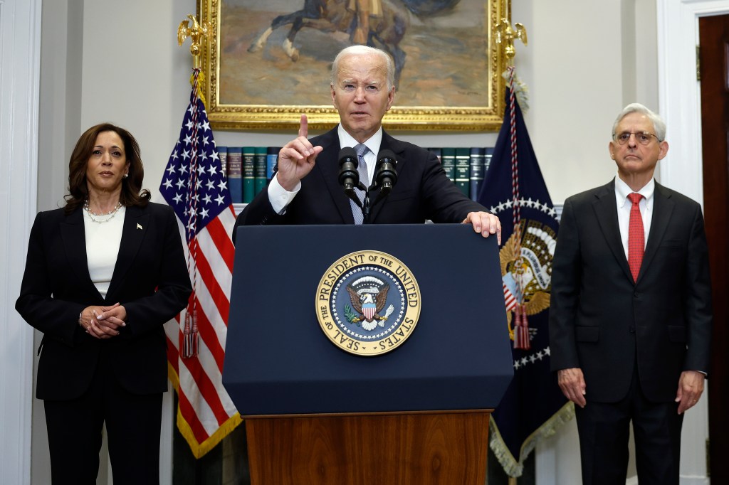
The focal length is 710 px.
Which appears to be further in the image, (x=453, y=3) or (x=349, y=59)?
(x=453, y=3)

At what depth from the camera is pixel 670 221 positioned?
3.07m

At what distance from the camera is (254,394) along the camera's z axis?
62.7 inches

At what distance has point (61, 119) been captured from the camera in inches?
163

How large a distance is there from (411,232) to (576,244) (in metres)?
1.67

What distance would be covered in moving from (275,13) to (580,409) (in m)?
2.94

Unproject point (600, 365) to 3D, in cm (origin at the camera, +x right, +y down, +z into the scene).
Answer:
(100, 52, 301)

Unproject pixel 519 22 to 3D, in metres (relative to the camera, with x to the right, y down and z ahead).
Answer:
(0.97, -1.39, 4.49)

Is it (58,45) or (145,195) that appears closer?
(145,195)

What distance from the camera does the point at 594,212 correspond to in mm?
3182

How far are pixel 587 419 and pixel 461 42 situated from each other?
2.49 m

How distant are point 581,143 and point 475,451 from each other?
10.4ft

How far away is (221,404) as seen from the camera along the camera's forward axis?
3969 millimetres

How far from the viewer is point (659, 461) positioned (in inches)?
115

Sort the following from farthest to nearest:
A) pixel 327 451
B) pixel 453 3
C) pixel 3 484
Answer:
pixel 453 3 → pixel 3 484 → pixel 327 451

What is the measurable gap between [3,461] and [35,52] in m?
2.21

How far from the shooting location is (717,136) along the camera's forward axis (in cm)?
405

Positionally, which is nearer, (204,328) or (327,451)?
(327,451)

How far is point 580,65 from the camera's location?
14.6 ft

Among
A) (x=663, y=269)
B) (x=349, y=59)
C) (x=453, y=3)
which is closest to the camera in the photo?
(x=349, y=59)

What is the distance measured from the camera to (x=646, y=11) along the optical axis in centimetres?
443

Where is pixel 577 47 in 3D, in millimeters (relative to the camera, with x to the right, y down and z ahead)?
(1325, -1219, 4453)

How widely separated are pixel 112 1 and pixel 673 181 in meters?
3.55
